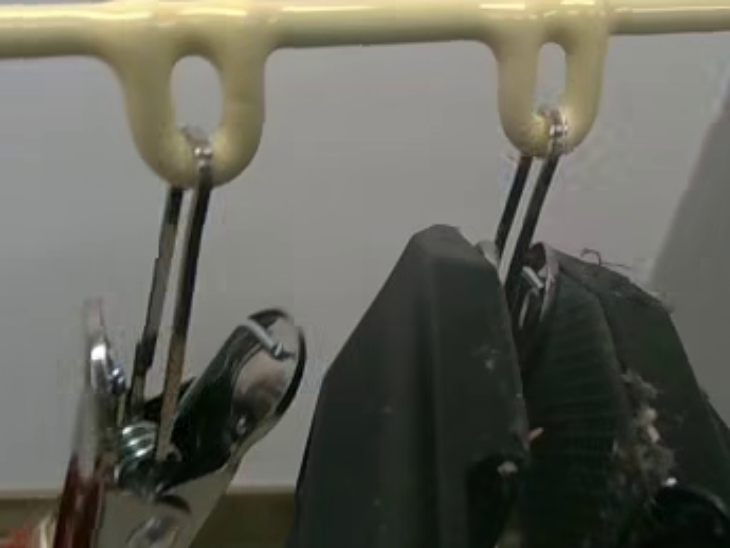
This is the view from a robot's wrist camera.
The spot at pixel (663, 392) — depth? 7.0 cm.
Judge whether the spot at pixel (496, 341) lies more than 9 cm away from the camera. Yes or no? No.
Estimate the camera's range to the spot at pixel (561, 301). 8.5 cm.
